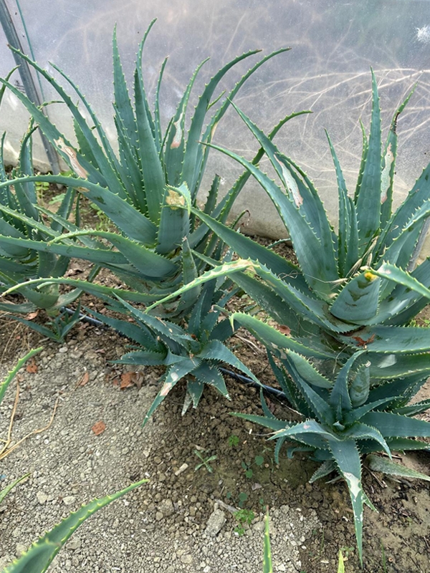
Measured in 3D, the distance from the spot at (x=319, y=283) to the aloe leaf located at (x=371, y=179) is 0.9 feet.
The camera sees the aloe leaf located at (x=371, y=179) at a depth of 4.3 feet.
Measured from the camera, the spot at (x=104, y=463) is 5.7 feet away.
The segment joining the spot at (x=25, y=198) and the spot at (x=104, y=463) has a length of 3.1 feet.
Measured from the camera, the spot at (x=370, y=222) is 4.4 feet away.
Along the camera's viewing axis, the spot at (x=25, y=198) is 6.0 feet out.
